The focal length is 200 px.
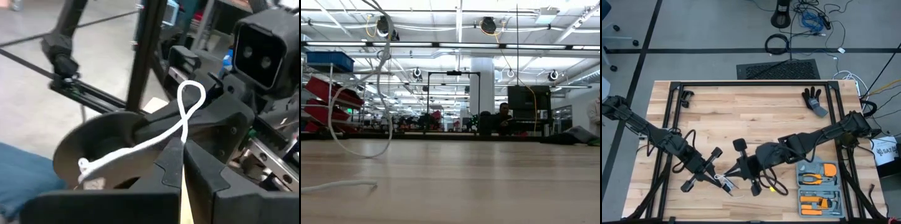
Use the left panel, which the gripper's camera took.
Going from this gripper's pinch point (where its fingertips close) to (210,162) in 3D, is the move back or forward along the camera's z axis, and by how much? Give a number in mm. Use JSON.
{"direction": "back", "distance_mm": 33}

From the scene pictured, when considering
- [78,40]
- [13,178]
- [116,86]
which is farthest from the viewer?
[78,40]

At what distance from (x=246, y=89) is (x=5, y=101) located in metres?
1.820

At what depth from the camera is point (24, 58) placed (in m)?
2.048

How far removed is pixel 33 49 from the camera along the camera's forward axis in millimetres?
2189

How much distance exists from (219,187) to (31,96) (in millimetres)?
1866

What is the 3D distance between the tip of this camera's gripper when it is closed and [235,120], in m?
0.056

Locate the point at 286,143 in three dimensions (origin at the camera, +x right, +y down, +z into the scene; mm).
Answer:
(94, 22, 131)

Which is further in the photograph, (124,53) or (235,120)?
(124,53)

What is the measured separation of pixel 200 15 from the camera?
2146 mm

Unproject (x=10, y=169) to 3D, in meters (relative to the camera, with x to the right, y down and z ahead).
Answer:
(-0.355, 0.146, 0.537)

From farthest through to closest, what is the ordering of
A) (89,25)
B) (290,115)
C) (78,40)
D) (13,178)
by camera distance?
1. (89,25)
2. (78,40)
3. (13,178)
4. (290,115)

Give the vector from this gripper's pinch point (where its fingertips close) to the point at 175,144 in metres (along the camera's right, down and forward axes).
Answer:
(-0.006, -0.003, -0.012)

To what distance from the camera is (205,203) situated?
0.218ft

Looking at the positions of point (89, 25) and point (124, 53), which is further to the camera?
point (89, 25)

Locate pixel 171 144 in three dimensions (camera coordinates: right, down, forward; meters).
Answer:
(0.011, 0.015, 0.096)

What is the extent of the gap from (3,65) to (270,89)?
226.4 cm

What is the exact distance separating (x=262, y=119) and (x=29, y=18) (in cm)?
333.7

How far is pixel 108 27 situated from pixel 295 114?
3.298 m

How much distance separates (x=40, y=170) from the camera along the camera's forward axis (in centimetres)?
55.0

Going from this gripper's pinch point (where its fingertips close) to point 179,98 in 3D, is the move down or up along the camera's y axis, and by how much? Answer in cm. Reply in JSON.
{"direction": "up", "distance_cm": 3.0}

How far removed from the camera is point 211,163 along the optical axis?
75 millimetres

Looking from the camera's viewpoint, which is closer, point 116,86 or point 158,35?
point 158,35

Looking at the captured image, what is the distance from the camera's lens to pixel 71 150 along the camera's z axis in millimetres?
115

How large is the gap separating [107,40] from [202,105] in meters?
2.844

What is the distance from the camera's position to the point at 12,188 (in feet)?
1.661

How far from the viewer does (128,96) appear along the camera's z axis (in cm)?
52.4
